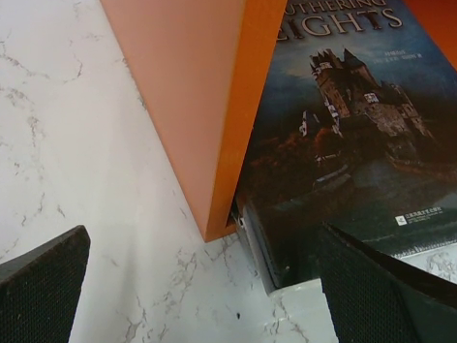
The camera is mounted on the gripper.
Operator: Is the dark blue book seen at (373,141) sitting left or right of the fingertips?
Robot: right
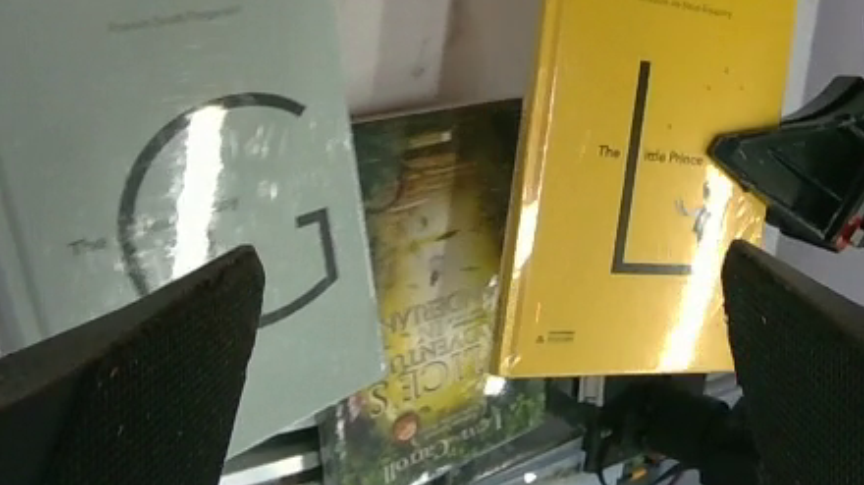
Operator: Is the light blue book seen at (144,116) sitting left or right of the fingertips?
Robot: left
